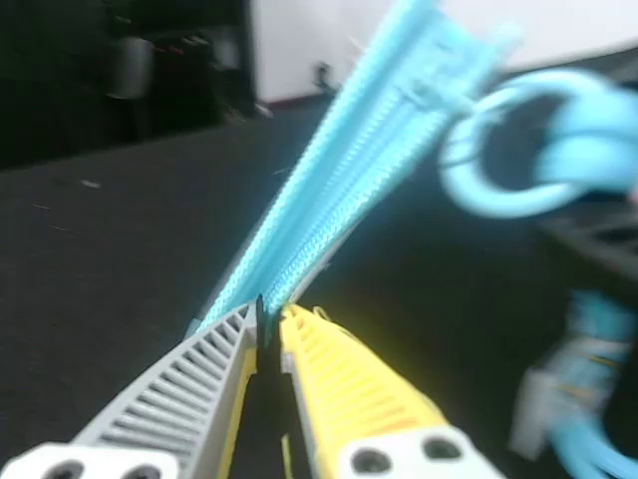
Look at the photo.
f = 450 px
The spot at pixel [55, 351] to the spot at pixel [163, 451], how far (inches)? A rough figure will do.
My estimate is 10in.
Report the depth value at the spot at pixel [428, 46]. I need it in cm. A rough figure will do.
11cm or so.
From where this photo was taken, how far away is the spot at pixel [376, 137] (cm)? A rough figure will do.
About 11cm.
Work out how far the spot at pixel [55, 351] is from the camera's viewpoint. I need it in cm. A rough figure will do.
28cm, roughly.
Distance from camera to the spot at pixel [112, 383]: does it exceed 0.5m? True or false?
false
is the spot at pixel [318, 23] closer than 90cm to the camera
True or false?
false
